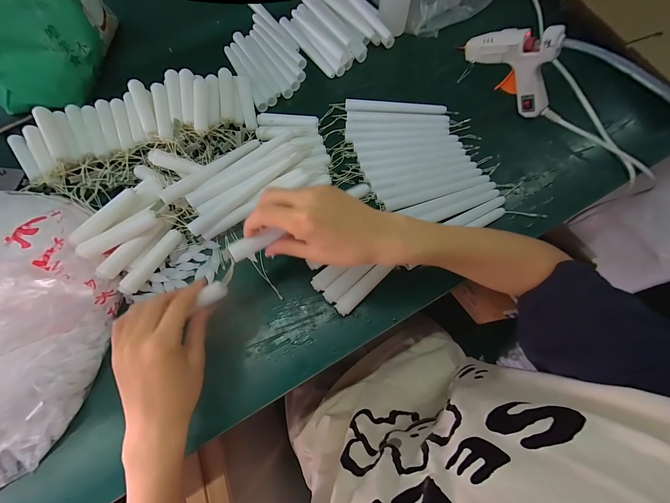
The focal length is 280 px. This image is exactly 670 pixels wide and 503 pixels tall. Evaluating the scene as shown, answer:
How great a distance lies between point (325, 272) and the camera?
0.333 metres

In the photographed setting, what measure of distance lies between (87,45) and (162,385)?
491 mm

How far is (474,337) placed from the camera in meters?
1.135

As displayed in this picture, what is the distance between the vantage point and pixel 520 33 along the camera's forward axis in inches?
13.63

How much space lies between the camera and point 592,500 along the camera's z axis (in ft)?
0.477

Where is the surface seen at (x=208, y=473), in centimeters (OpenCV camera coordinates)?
(-24.9, 43.5, 55.5)

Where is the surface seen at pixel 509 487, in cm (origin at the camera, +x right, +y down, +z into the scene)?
(10.5, 14.1, 17.0)

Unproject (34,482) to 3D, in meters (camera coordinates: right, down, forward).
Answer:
(-0.311, 0.240, 0.293)

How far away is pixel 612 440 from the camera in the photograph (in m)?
0.167

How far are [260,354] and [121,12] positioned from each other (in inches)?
25.28

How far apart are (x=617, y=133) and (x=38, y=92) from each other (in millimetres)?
862

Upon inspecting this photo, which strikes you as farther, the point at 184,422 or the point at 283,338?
the point at 283,338

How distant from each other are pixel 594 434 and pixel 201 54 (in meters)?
0.656

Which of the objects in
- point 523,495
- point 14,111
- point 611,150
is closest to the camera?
point 523,495

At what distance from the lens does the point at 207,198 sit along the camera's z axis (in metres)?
0.348

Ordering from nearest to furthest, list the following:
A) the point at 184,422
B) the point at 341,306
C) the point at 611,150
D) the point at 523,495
the point at 523,495, the point at 184,422, the point at 341,306, the point at 611,150

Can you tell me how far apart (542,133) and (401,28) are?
10.92 inches

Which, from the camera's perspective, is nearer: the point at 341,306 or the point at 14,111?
the point at 341,306

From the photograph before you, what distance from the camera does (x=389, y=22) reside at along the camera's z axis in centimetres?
46.2

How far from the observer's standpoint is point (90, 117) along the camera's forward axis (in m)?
0.398

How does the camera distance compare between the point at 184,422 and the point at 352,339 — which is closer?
the point at 184,422

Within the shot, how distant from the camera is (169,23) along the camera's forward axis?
0.498 meters
